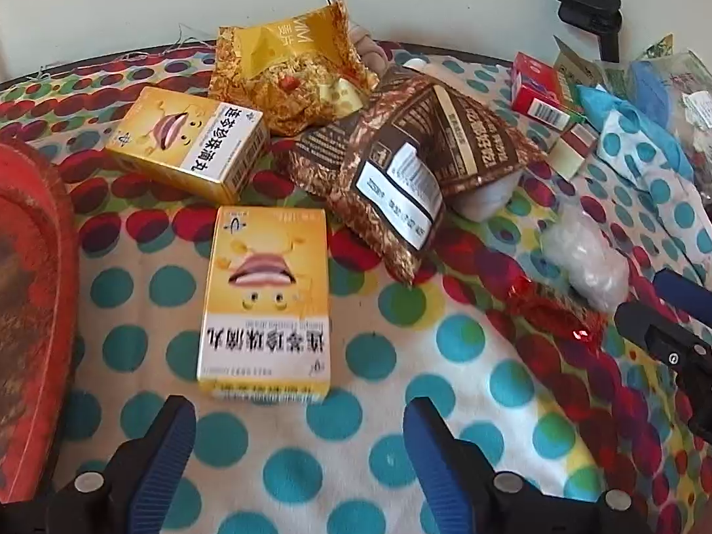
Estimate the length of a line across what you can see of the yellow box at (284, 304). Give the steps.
Actual size ~ 5.1 cm
Edges: (205, 301), (328, 306)
Size in pixels = sqrt((328 - 205)**2 + (306 - 301)**2) = 123 px
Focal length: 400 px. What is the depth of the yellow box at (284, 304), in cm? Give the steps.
Depth = focal length * actual size / size in pixels = 400 * 5.1 / 123 = 16.6 cm
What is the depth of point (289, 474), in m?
0.157
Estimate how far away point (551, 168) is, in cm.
28.0
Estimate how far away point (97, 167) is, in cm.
23.9
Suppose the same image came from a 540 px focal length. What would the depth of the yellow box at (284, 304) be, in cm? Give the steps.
Depth = focal length * actual size / size in pixels = 540 * 5.1 / 123 = 22.4 cm
